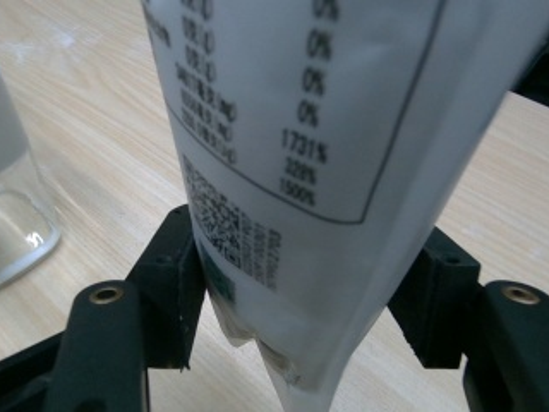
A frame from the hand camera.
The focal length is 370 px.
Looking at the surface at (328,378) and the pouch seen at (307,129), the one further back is the surface at (328,378).
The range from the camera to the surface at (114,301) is six centimetres.
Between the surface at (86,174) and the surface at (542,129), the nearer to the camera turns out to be the surface at (86,174).
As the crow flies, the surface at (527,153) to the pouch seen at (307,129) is thirty-nine centimetres.
